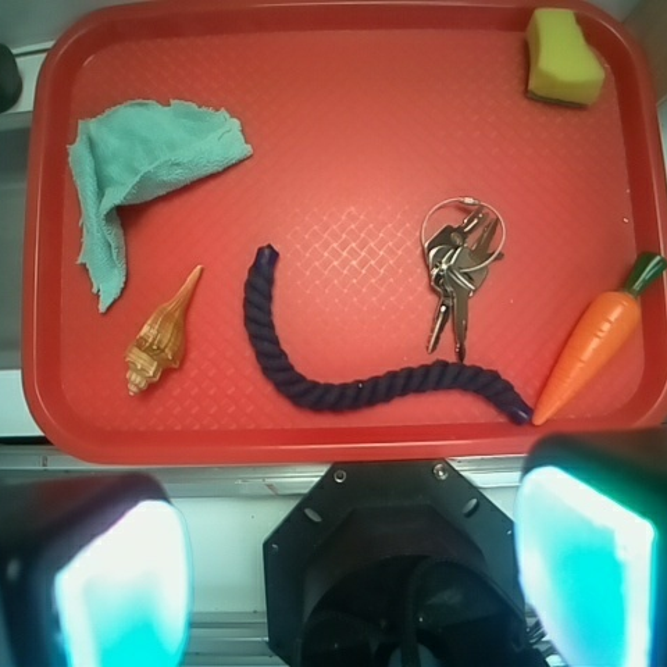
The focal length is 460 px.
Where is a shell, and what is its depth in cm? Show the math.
Pixel: (163, 336)
Edge pixels: (148, 319), (184, 343)
Apparent size = sqrt((184 - 148)**2 + (343 - 319)**2) = 43 px
Physical size ~ 2.4 cm
Distance from the camera = focal length * physical size / apparent size = 460 * 2.4 / 43 = 25.7 cm
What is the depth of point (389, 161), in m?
0.297
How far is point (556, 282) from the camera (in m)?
0.295
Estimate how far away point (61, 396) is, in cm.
27.7
